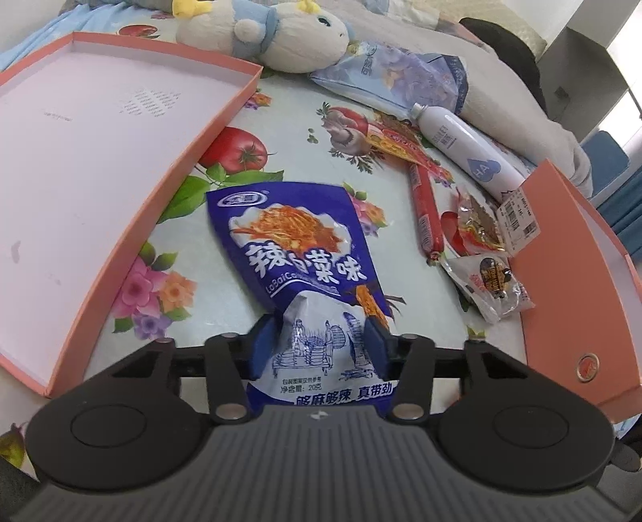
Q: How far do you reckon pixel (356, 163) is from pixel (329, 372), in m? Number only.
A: 0.228
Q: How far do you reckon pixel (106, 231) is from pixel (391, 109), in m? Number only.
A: 0.387
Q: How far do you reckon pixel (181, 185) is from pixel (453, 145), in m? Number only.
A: 0.358
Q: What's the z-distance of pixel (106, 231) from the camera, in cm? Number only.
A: 15.6
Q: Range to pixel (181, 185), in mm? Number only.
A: 199
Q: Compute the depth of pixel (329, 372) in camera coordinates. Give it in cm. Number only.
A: 13.4
